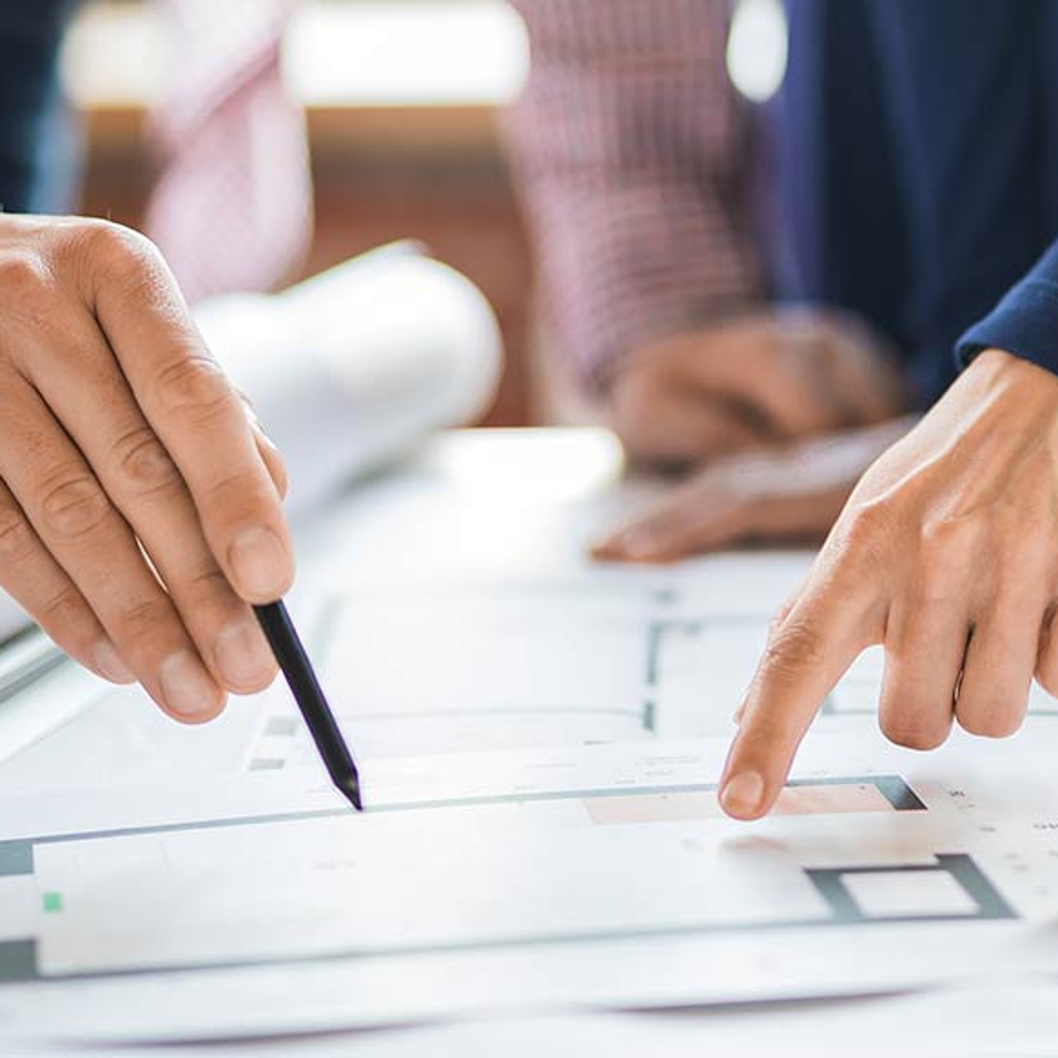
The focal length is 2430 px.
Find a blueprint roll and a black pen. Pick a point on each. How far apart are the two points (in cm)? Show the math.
Blueprint roll: at (358, 365), depth ≈ 105.8 cm
Black pen: at (309, 699), depth ≈ 64.4 cm
Offset in the image plane ≈ 12.4 cm
Depth offset = 105.8 - 64.4 = 41.4 cm
Total distance = √(offset in the image plane² + depth offset²) = √(12.4² + 41.4²) = 43.2 cm
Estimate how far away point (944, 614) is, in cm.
68.2
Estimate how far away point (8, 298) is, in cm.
65.5
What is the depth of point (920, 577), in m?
0.683
